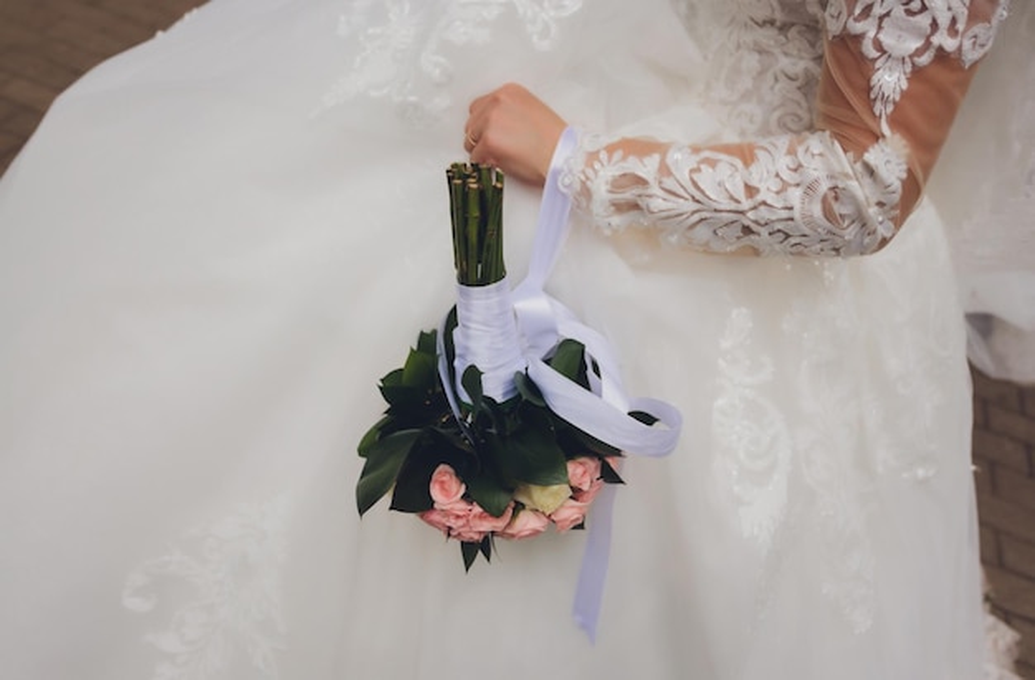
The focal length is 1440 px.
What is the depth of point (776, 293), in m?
1.36
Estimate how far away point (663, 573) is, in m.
1.27
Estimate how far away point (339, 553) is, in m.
1.23
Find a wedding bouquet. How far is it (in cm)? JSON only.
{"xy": [485, 406], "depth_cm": 113.5}
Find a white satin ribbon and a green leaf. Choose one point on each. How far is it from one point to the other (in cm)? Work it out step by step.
White satin ribbon: pixel (553, 386), depth ≈ 114.1 cm
Green leaf: pixel (382, 467), depth ≈ 111.4 cm
Difference in the image plane ≈ 14.6 cm
Depth difference = 114.1 - 111.4 = 2.7 cm
Distance = √(difference in the image plane² + depth difference²) = √(14.6² + 2.7²) = 14.8 cm
